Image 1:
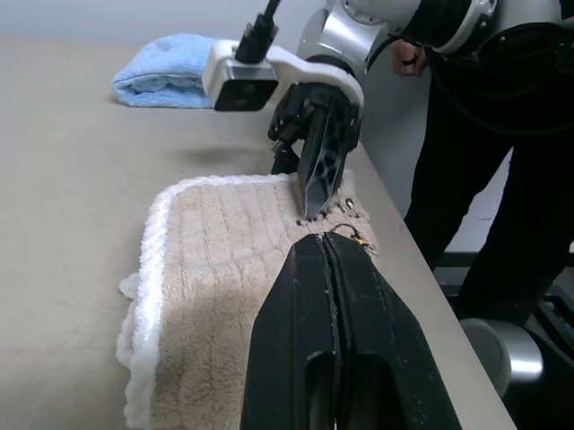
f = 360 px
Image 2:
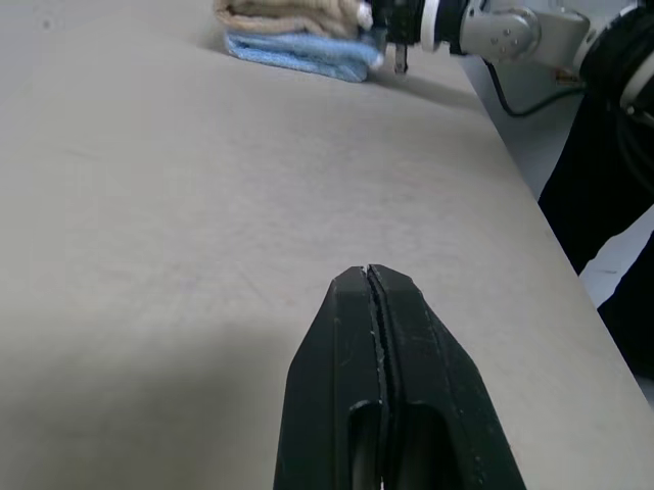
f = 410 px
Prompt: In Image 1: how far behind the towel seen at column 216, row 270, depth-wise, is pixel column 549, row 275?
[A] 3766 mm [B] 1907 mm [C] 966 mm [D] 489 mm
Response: D

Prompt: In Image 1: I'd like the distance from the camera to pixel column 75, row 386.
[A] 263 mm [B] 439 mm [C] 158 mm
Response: C

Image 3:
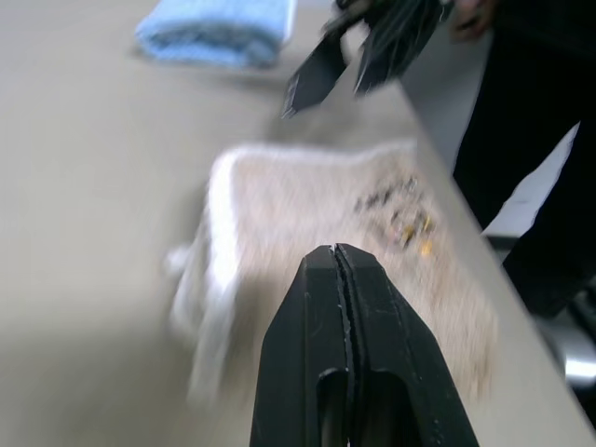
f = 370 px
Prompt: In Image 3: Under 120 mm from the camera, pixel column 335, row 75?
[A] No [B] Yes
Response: A

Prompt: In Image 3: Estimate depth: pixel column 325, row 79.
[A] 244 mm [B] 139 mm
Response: A

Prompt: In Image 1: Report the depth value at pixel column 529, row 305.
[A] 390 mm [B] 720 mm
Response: B

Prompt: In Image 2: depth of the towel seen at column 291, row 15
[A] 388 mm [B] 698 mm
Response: A

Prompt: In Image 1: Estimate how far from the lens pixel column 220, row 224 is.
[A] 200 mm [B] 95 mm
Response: A

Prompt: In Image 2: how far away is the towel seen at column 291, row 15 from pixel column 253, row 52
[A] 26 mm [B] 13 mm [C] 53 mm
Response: C

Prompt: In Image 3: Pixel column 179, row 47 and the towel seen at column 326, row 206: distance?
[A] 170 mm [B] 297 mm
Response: B

